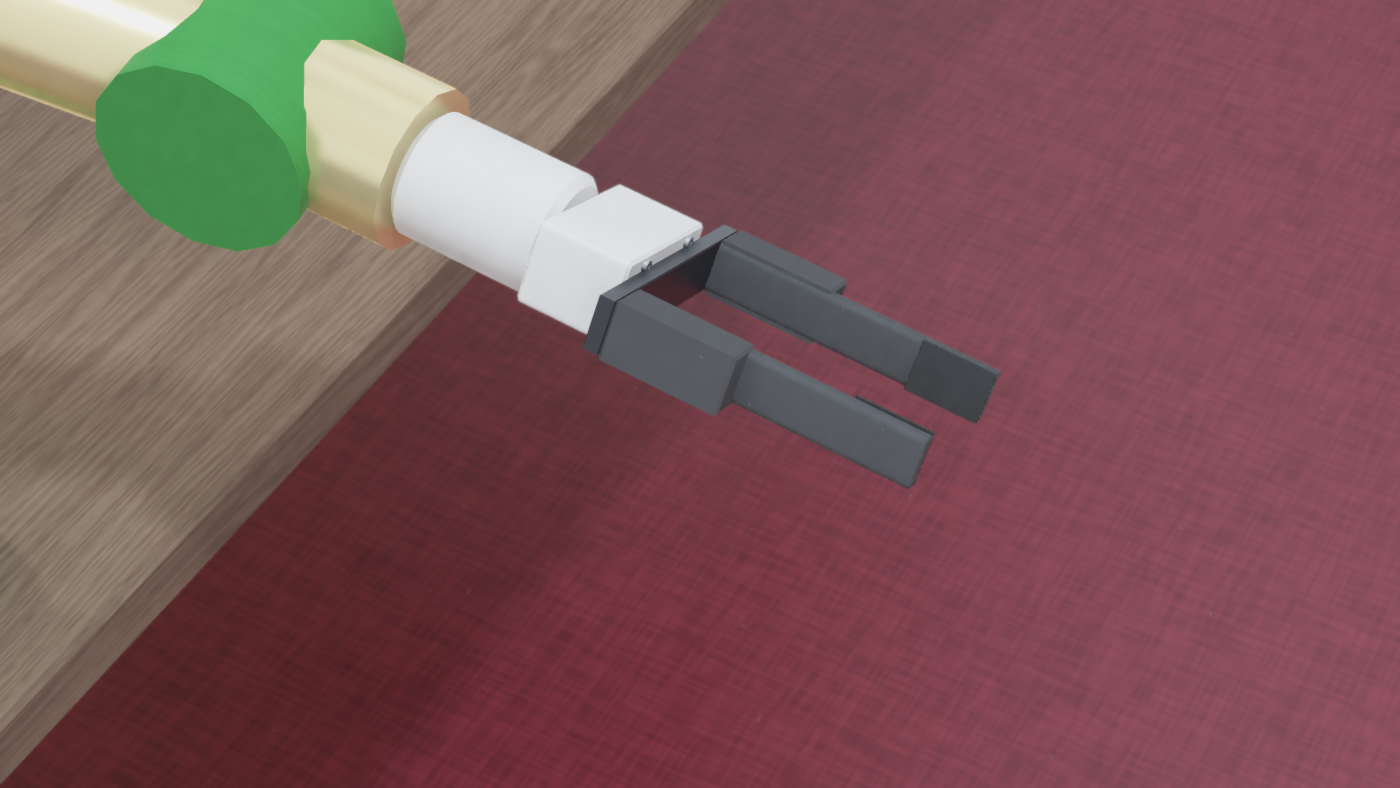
[request] Could you tell me how far apart the spot at (987, 177) and the spot at (680, 658) really are? No need to be exact. Spell it out.
[reply] Sixty-four centimetres
[request] Could you tell me how far apart the spot at (460, 478) and the spot at (966, 200) really are? No need to be exact. Spell it out.
[reply] Fifty-seven centimetres
[request] Could you tell me how far apart the spot at (739, 251) and the spot at (881, 741) really are? No need to be exact. Spell it out.
[reply] One hundred six centimetres
